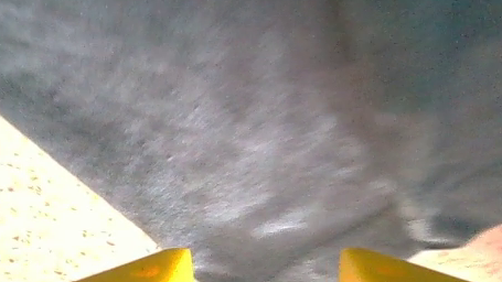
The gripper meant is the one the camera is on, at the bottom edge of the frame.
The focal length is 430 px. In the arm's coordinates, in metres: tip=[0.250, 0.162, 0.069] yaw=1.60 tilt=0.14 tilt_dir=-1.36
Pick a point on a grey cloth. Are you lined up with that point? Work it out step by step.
Grey cloth: at (297, 50)
Spot straight below the gripper: (287, 129)
Gap right in the picture ~ 0.003 m
Gap up in the picture ~ 0.028 m
Picture right, in the arm's axes = (cos(yaw), sin(yaw)) = (cos(1.60), sin(1.60)) = (-0.029, 1.000)
Picture up, in the arm's axes = (-sin(yaw), cos(yaw)) = (-1.000, -0.029)
Move = gap right * picture right + gap up * picture up = 0.003 * (-0.029, 1.000) + 0.028 * (-1.000, -0.029) = (-0.028, 0.002) m
Target = tip + move = (0.250, 0.162) + (-0.028, 0.002) = (0.222, 0.164) m
Distance to move = sqrt((-0.028)**2 + 0.002**2) = 0.028 m
Lined up (within 0.02 m)? 0.028 >= 0.02, so no
